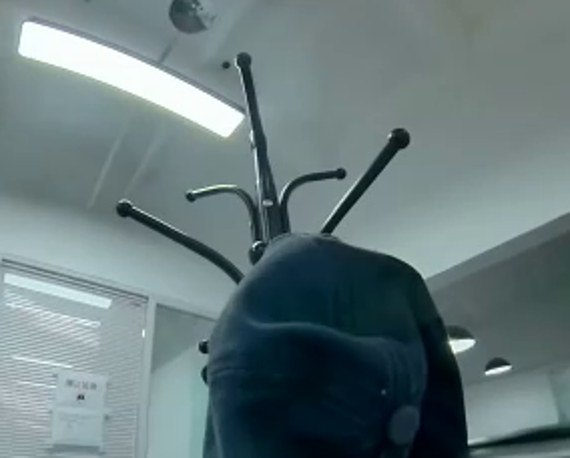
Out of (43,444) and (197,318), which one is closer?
(43,444)

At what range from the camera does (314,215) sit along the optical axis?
2.833 m

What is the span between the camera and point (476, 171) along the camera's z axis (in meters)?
1.895

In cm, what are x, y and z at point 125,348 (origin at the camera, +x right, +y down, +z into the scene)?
(-106.1, 74.1, 171.9)

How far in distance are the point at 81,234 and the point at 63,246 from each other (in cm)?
18.2

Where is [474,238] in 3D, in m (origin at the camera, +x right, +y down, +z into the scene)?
(1.126, -0.007, 1.757)

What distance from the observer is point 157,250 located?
7.971 feet

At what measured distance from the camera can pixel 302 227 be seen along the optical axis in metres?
2.907

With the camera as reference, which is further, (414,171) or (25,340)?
(414,171)

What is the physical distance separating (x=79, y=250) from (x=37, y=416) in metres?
1.215

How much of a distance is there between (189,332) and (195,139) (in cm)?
166.3

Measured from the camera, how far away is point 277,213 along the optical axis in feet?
1.349

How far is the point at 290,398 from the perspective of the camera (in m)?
0.089

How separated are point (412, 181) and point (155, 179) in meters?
2.075

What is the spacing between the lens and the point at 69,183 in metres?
2.204

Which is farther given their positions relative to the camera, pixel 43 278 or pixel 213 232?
pixel 213 232

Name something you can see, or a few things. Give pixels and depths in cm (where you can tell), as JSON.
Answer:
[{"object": "stand", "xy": [267, 167], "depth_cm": 45.5}, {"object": "cap", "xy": [328, 368]}]

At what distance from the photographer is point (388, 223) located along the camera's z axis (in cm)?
224.9
